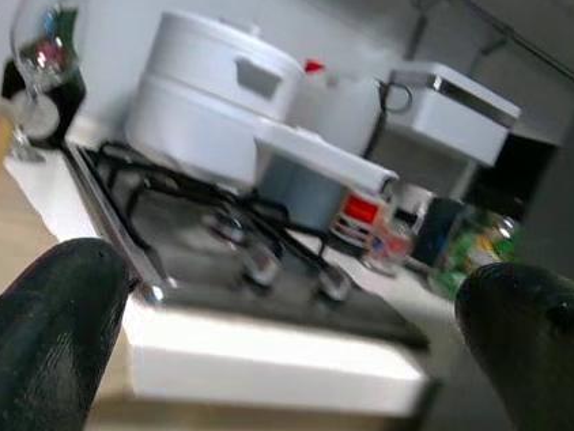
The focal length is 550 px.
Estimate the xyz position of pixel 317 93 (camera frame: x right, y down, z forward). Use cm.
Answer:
(4.4, -18.0, 80.9)

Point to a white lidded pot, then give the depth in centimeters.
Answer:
(203, 93), 61.2 centimeters

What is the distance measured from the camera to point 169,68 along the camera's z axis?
618 mm

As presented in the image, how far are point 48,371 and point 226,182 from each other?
1.958 ft

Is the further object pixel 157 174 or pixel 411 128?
pixel 411 128

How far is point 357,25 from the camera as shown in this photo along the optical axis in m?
0.948

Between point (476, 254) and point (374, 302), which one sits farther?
point (476, 254)

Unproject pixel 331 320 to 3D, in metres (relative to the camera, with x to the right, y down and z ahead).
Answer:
(0.035, 0.084, 0.440)

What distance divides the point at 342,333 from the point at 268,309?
0.078m

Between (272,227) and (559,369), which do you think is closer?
(559,369)

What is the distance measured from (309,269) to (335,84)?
373mm

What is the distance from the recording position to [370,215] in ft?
2.636

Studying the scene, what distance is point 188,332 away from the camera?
0.341 m

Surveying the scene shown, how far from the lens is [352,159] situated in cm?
60.5

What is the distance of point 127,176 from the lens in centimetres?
62.6

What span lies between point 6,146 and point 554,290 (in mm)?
368

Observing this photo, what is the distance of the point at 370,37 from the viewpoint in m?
0.970

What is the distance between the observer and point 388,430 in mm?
447
